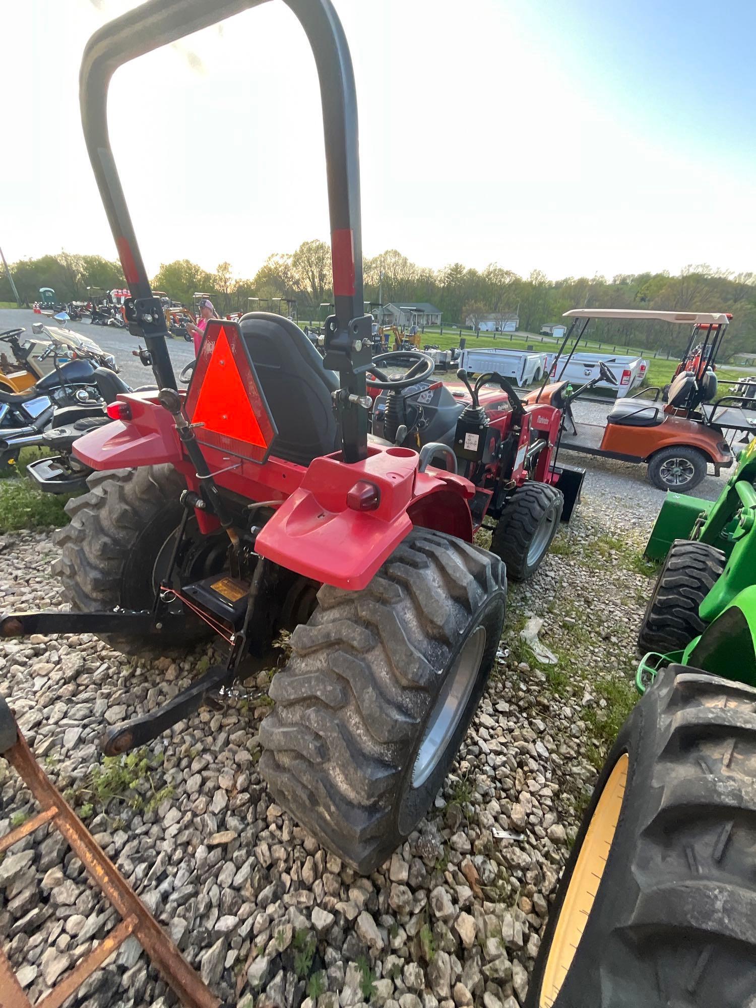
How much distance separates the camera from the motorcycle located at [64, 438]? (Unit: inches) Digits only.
134.9
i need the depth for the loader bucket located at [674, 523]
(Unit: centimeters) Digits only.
358.9
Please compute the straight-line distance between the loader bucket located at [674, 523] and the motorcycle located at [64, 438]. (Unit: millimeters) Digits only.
4042
